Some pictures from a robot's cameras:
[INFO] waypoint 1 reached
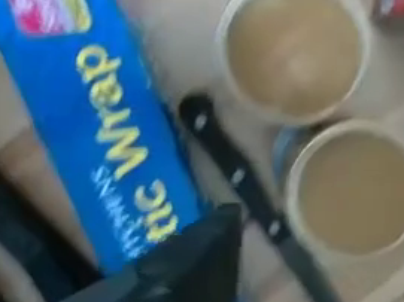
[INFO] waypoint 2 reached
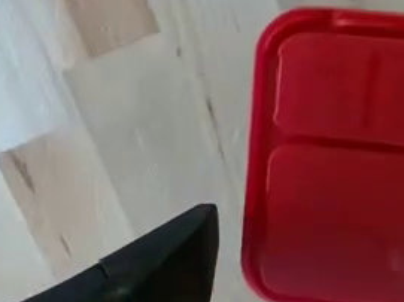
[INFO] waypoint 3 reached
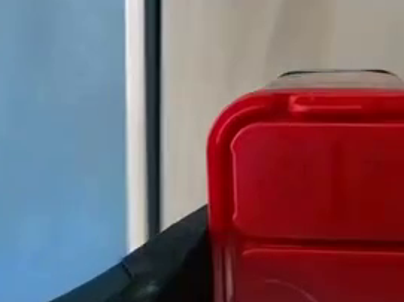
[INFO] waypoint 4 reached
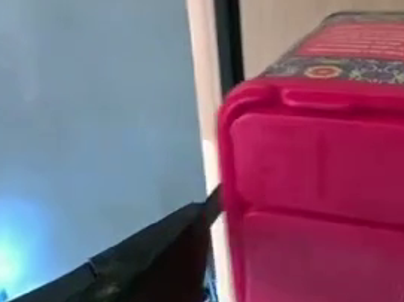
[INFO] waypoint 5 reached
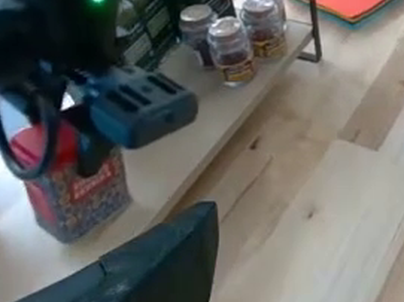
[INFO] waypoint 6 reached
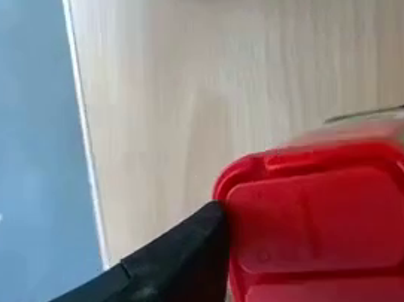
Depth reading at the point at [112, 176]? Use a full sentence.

The distance between the lens and the point at [112, 176] is 21.6 centimetres.

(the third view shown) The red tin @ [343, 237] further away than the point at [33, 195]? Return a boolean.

False

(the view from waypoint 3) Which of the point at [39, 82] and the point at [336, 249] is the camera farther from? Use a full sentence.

In terms of distance to the camera, between the point at [39, 82] and the point at [336, 249] the larger belongs to the point at [39, 82].

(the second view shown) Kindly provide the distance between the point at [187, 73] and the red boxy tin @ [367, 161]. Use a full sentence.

The distance of the point at [187, 73] from the red boxy tin @ [367, 161] is about 10.3 centimetres.

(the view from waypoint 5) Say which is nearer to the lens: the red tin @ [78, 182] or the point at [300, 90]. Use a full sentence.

Comparing the red tin @ [78, 182] with the point at [300, 90], the nearer to the camera is the red tin @ [78, 182].

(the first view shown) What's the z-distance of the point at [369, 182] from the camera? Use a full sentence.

The point at [369, 182] appears at a camera distance of 18.6 centimetres.

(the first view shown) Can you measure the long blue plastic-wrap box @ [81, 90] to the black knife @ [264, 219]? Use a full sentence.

The distance separating the long blue plastic-wrap box @ [81, 90] and the black knife @ [264, 219] is roughly 13.4 centimetres.

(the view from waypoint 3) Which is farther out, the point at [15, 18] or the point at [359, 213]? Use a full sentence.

Between the point at [15, 18] and the point at [359, 213], the greater distance from the camera belongs to the point at [15, 18].

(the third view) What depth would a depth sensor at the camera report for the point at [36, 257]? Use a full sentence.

From where the picture was taken, the point at [36, 257] is about 141.9 centimetres away.

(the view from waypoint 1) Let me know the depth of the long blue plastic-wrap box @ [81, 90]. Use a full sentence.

The camera is separated from the long blue plastic-wrap box @ [81, 90] by 23.8 centimetres.

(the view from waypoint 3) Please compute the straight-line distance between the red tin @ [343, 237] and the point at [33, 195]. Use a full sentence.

Between the red tin @ [343, 237] and the point at [33, 195], the distance is 136.9 centimetres.

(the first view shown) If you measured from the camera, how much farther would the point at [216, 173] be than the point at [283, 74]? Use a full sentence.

The depth gap between the point at [283, 74] and the farther point at [216, 173] is 12.1 centimetres.

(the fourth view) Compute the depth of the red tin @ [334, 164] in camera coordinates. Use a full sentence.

The camera's distance to the red tin @ [334, 164] comes out to 8.3 centimetres.

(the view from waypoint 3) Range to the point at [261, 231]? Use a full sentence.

From the lens, the point at [261, 231] is about 8.0 centimetres away.

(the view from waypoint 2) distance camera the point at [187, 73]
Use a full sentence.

The point at [187, 73] sits 18.2 centimetres from the camera.

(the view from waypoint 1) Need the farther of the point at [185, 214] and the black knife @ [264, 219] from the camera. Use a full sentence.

Of the point at [185, 214] and the black knife @ [264, 219], the more distant from the viewpoint is the black knife @ [264, 219].

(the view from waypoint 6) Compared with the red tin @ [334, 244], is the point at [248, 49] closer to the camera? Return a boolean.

False

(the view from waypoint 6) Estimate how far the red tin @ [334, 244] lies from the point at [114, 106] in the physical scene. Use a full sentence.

Measured in 3D, the distance from the point at [114, 106] to the red tin @ [334, 244] is 13.7 centimetres.

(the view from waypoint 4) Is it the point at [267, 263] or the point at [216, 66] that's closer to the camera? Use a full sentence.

Looking at the point at [267, 263] and the point at [216, 66], the camera sits closer to the point at [267, 263].

